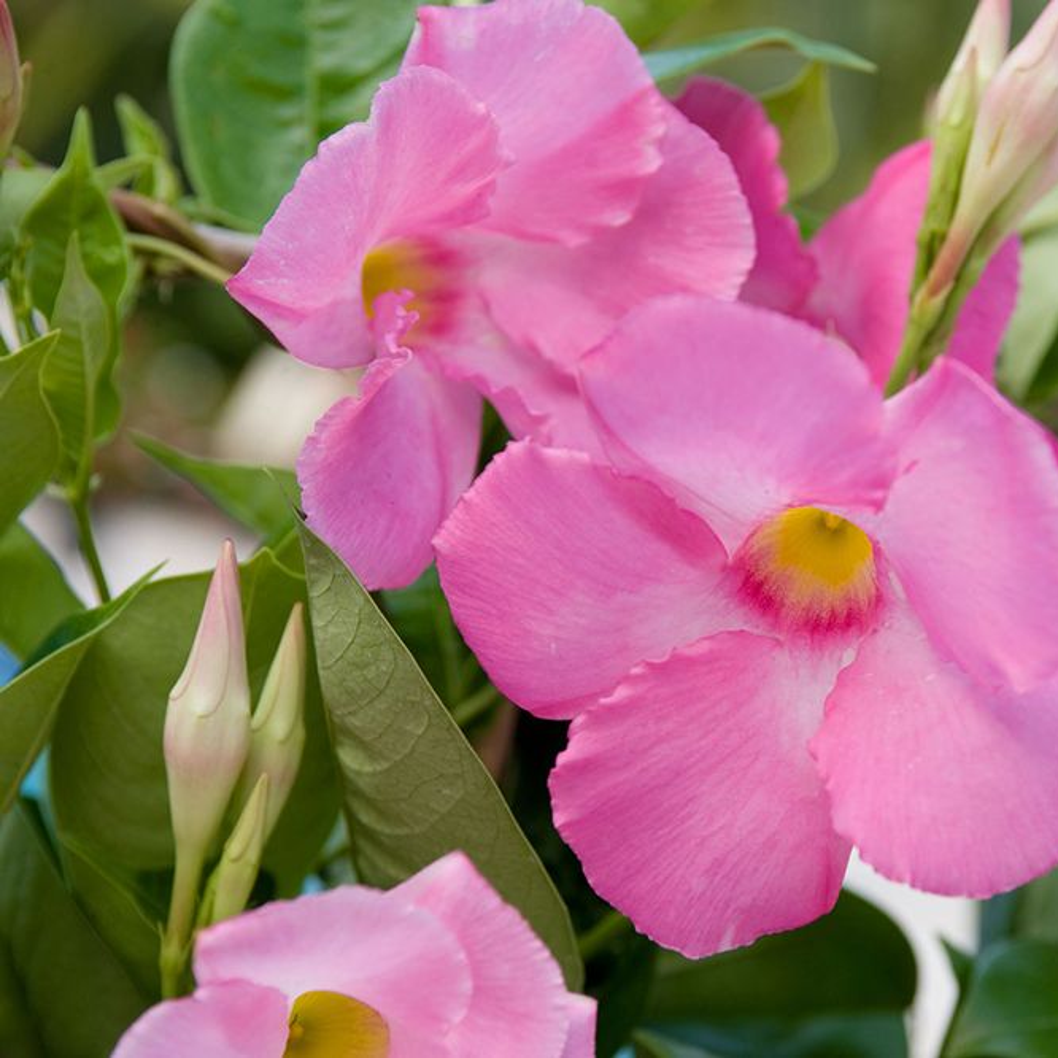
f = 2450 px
How wide is the flower bud @ (207, 715) where the fingers would close on it? In inches, please. Just the number. 0.4
Estimate the physical length of the flower bud @ (207, 715) from the picture. In inches, please. Just the number. 1.6
